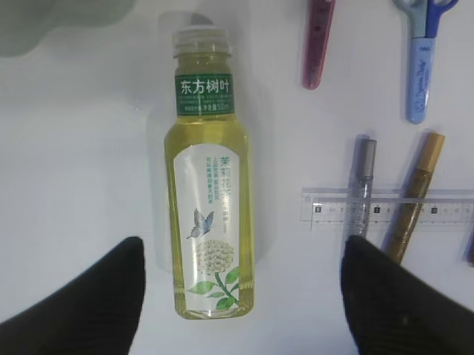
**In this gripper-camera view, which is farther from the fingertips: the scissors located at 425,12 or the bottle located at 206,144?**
The scissors.

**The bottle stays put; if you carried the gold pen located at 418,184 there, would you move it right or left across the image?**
Left.

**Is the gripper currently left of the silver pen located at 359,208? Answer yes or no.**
Yes.

